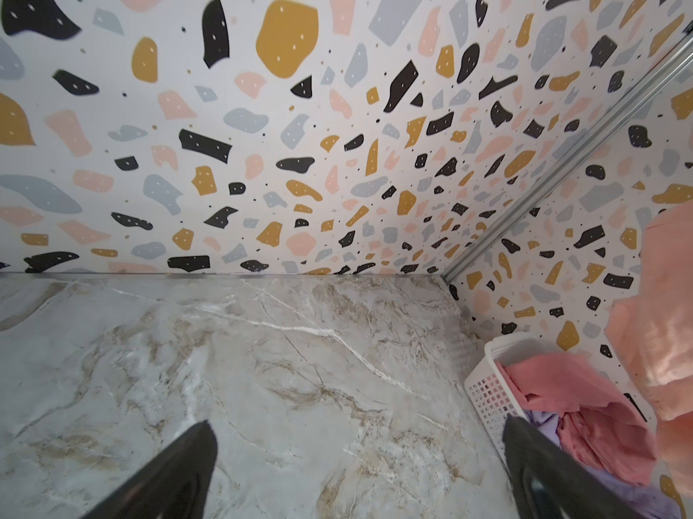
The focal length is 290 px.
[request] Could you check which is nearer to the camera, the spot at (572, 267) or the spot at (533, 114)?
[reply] The spot at (533, 114).
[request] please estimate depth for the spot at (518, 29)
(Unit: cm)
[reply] ~37.2 cm.
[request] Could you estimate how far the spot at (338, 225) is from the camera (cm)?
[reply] ~53.1 cm.
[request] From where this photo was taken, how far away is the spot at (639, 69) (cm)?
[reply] ~50.1 cm.
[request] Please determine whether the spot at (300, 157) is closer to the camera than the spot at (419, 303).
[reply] Yes.
